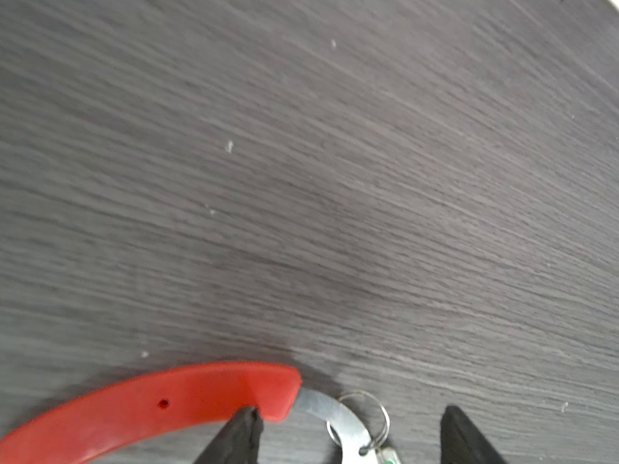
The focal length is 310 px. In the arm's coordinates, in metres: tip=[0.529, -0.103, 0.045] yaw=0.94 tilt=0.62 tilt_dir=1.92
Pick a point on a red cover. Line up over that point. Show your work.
Red cover: pixel (148, 417)
Spot straight below the gripper: (317, 394)
Offset right in the image ≈ -0.055 m
Offset up in the image ≈ 0.002 m
Image right, in the arm's axes = (cos(yaw), sin(yaw)) = (cos(0.94), sin(0.94)) = (0.590, 0.808)
Image up, in the arm's axes = (-sin(yaw), cos(yaw)) = (-0.808, 0.590)
Move = offset right × image right + offset up × image up = -0.055 × (0.590, 0.808) + 0.002 × (-0.808, 0.590) = (-0.034, -0.043) m
New position = tip + move = (0.529, -0.103) + (-0.034, -0.043) = (0.495, -0.146) m
Length of the move = √((-0.034)² + (-0.043)²) = 0.055 m
Lined up to begin with (within 0.02 m)? 0.055 ≥ 0.02, so no
